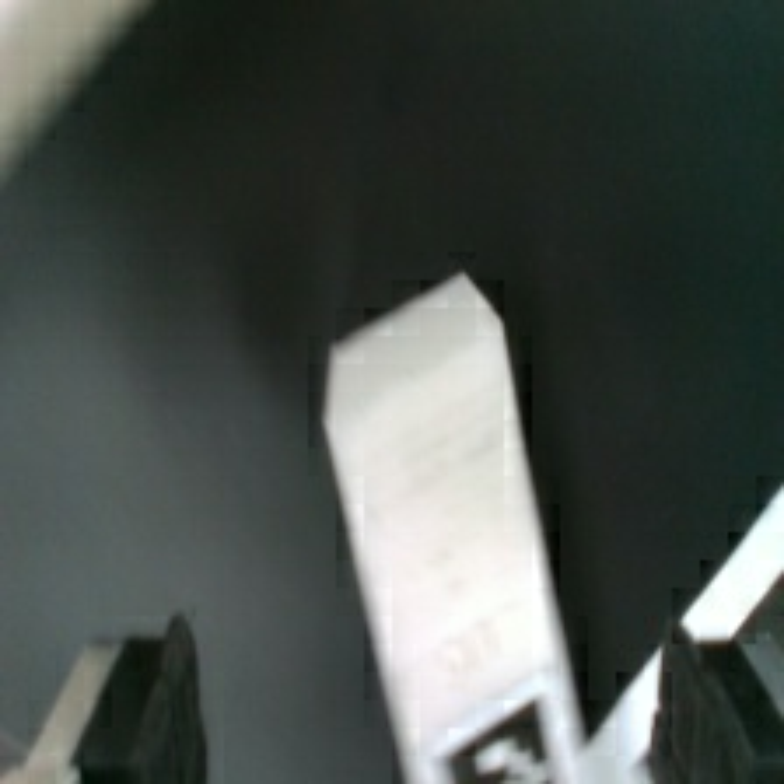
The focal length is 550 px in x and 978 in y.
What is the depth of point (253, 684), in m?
0.13
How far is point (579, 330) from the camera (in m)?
0.12
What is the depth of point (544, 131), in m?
0.12
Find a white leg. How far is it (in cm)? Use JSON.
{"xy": [449, 526], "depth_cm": 9.6}
